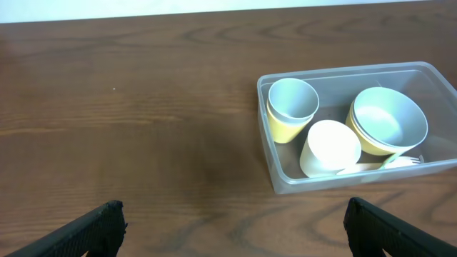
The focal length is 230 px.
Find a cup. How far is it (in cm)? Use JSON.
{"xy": [293, 103], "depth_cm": 38.1}
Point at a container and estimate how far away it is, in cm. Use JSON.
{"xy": [415, 78], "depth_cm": 41.1}
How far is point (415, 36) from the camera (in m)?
0.587
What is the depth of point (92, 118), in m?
0.453
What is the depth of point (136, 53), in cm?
54.9
